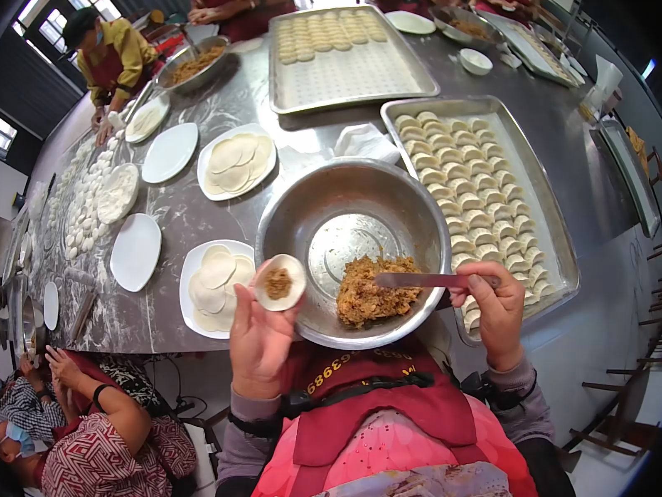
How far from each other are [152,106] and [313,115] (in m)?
0.537

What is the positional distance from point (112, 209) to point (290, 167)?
0.485 m

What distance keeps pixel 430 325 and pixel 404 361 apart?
0.533 ft

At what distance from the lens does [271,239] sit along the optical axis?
1.259 feet

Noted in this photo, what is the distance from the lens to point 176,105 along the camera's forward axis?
1.871ft

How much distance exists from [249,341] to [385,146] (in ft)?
1.287

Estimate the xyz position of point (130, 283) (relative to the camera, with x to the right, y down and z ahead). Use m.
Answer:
(-0.453, 0.077, 0.441)

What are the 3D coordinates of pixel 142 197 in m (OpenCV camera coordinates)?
(-0.472, -0.135, 0.504)

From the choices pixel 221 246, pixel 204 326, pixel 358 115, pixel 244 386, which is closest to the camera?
pixel 244 386

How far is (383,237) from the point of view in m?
0.438

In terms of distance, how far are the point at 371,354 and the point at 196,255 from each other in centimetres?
36.8

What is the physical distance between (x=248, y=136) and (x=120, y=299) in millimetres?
493

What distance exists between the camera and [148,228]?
45.8 cm

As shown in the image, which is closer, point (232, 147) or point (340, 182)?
point (340, 182)

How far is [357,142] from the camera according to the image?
1.450 feet

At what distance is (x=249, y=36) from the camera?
0.639 meters

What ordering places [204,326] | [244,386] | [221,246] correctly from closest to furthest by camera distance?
[244,386]
[204,326]
[221,246]

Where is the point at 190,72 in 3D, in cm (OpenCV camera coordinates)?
(-43.4, -56.9, 57.5)

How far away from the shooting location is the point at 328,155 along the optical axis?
0.473 m

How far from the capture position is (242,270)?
1.387 ft

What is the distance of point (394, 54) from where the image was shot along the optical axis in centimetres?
55.3

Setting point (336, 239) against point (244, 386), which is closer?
point (244, 386)
